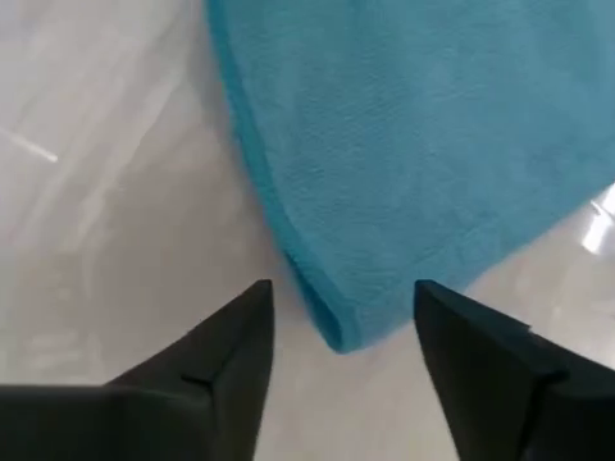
1. Check the photo: how much farther is point (x=320, y=430) than point (x=24, y=273)?
A. 0.053 m
B. 0.019 m
C. 0.032 m
C.
2. What's the distance from my viewpoint to the folded turquoise cloth towel at (x=432, y=141)?
A. 0.372 m
B. 0.241 m
C. 0.572 m
D. 0.157 m
D.
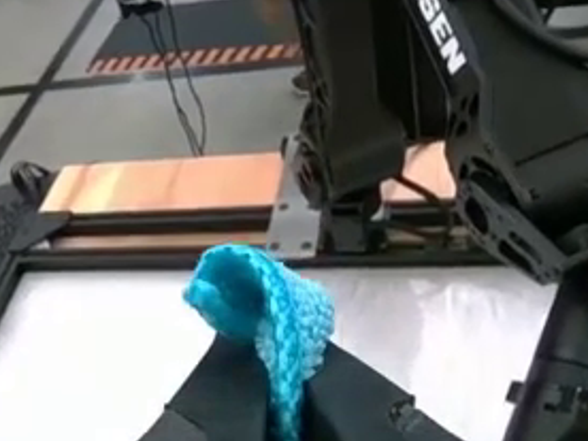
3. Check the photo: how much farther is point (x=352, y=190) than the towel at (x=263, y=309)?
A. 0.786 m
B. 1.302 m
C. 0.475 m
D. 0.287 m
C.
4. What's the distance from my viewpoint to point (x=422, y=239)?
A. 0.311 m
B. 1.369 m
C. 0.148 m
D. 0.652 m
D.
